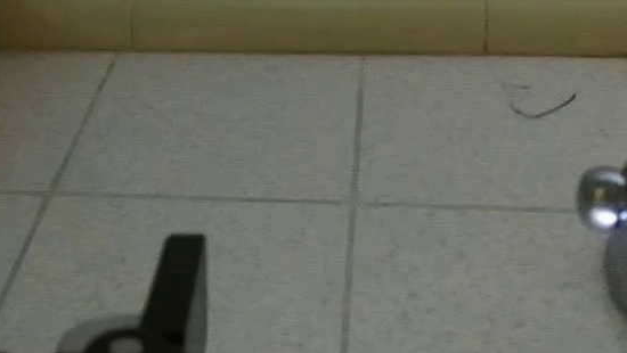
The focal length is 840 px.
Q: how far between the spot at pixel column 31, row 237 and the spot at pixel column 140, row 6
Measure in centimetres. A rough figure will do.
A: 13 cm.
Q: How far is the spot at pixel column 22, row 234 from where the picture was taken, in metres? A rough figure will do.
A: 0.28 m.
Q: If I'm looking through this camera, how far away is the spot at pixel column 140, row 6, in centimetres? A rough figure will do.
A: 36 cm.
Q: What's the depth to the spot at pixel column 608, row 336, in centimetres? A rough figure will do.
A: 25 cm.
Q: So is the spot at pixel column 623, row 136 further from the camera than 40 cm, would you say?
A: No.
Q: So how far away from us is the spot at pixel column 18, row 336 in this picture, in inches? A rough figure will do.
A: 10 in.
